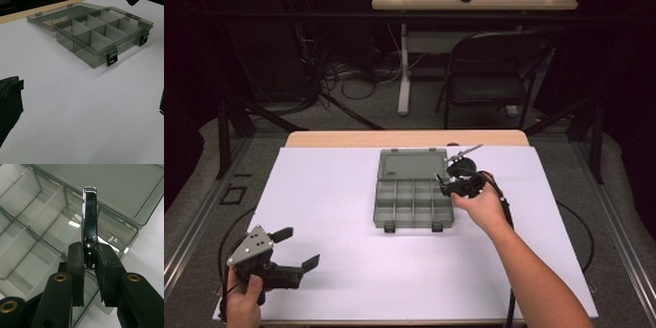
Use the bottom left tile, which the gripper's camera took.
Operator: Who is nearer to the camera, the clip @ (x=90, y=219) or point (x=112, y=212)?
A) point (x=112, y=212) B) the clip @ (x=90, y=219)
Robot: B) the clip @ (x=90, y=219)
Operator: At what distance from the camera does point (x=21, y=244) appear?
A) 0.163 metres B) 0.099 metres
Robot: A) 0.163 metres
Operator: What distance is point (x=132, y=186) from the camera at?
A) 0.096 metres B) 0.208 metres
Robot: B) 0.208 metres
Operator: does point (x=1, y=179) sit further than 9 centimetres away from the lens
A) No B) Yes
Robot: B) Yes
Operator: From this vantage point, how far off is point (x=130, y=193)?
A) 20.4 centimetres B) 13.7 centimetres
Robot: A) 20.4 centimetres
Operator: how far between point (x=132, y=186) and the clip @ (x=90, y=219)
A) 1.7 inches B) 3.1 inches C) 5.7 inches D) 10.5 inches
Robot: C) 5.7 inches
